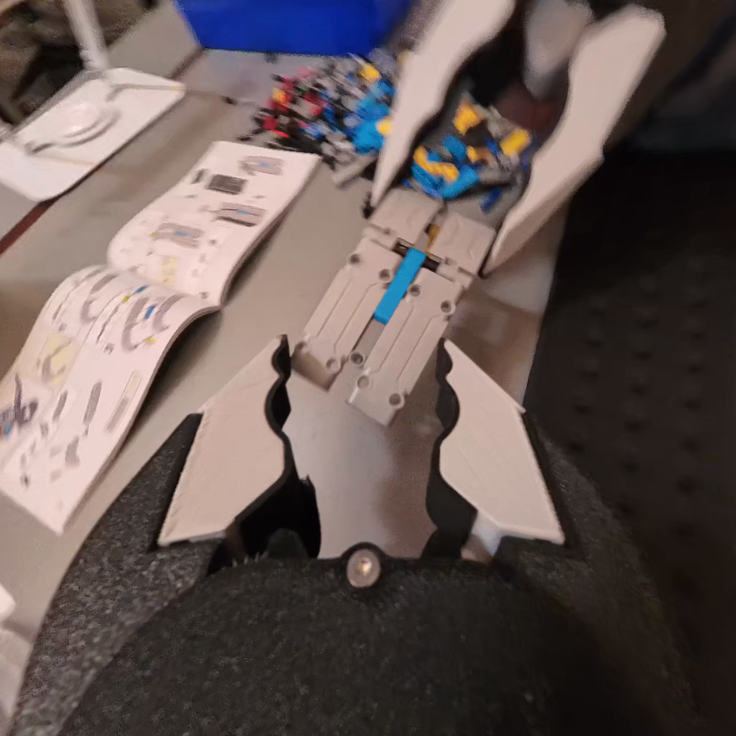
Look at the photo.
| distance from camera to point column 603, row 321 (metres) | 0.189 |
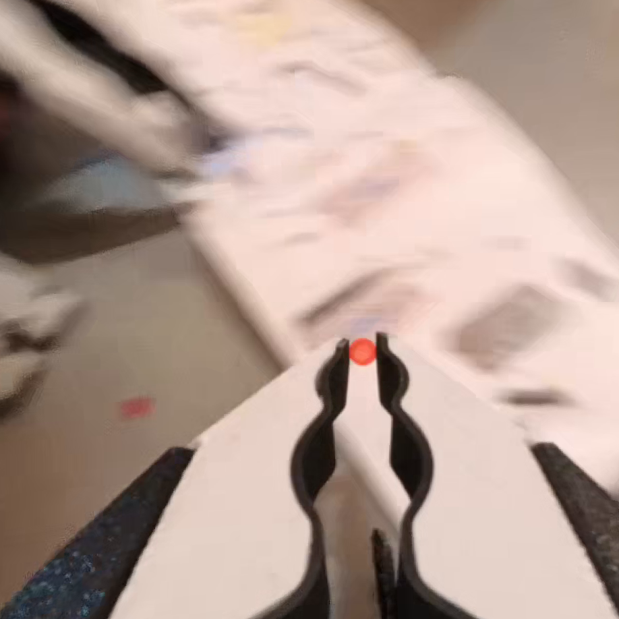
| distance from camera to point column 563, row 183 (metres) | 0.231 |
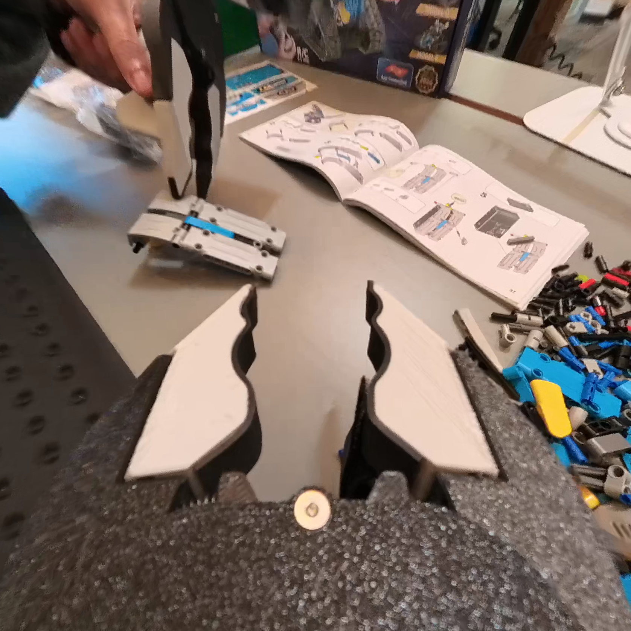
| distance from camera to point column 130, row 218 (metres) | 0.297 |
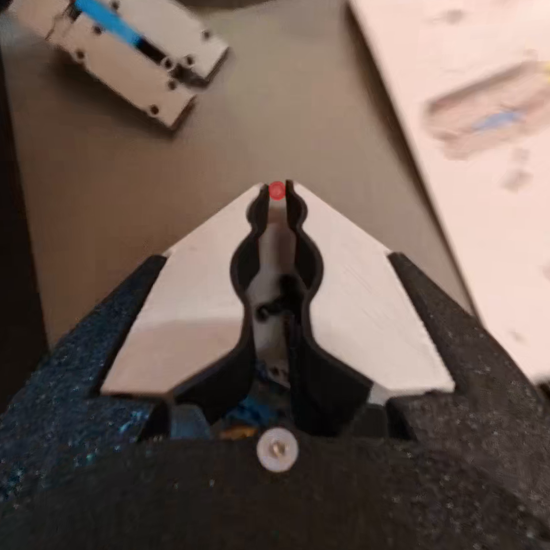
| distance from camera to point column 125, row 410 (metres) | 0.065 |
